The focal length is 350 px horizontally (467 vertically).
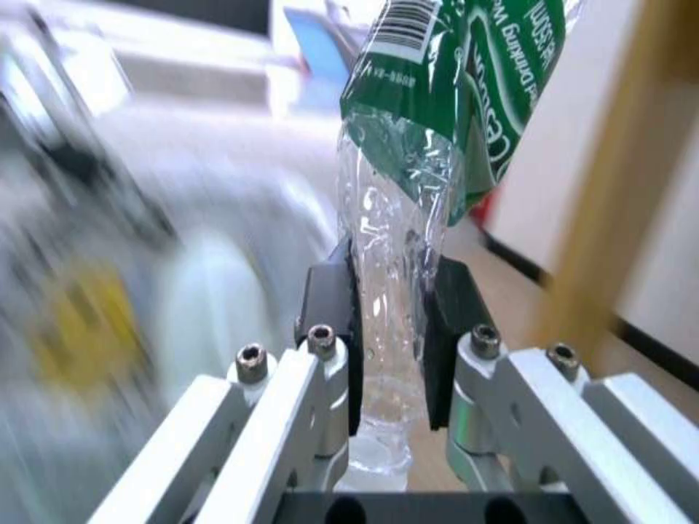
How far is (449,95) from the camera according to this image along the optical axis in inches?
4.07

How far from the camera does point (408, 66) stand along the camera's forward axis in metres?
0.103

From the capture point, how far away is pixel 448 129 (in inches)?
4.09

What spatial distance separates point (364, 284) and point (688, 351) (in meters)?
1.213

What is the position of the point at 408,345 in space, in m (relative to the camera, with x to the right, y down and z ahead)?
(0.018, 0.019, 0.104)

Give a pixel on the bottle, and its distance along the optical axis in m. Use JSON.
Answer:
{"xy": [393, 277], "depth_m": 0.103}

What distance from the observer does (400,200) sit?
10.4 cm

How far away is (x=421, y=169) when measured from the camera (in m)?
0.104

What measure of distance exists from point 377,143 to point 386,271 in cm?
2.9

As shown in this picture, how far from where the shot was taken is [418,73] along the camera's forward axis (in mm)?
102

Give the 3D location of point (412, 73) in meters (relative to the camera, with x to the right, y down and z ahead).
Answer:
(0.019, -0.042, 0.103)

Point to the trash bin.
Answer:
(108, 291)

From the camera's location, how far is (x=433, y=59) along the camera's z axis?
10.2 centimetres

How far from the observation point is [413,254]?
0.102 meters
